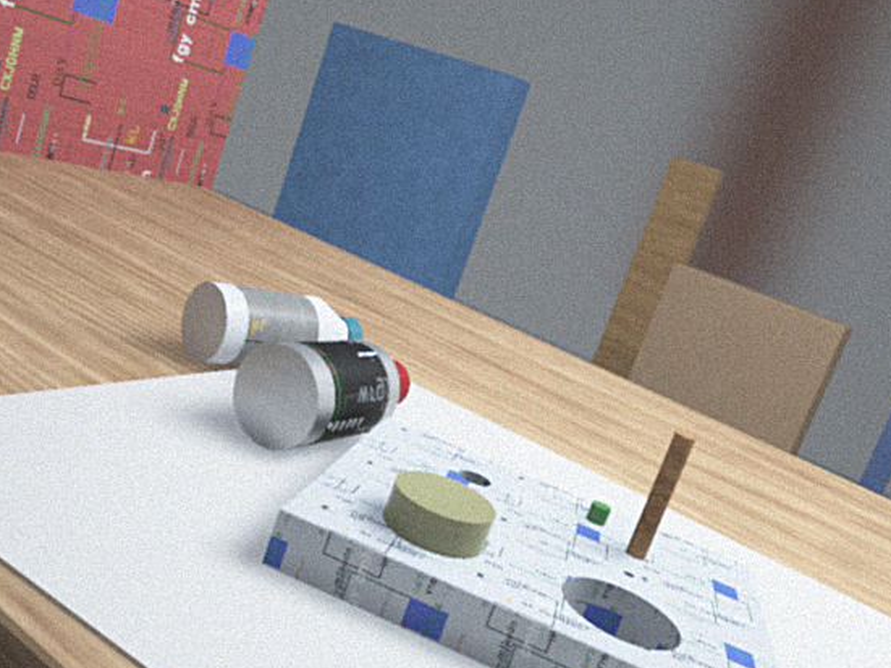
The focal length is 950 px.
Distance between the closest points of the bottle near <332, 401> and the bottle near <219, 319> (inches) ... 2
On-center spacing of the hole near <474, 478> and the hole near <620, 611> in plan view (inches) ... 5
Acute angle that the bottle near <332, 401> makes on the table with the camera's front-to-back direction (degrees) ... 26
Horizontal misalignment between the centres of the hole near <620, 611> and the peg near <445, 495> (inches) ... 3
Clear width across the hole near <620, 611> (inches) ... 2
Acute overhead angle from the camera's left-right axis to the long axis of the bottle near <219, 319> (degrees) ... 45
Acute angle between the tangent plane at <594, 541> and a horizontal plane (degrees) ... 0
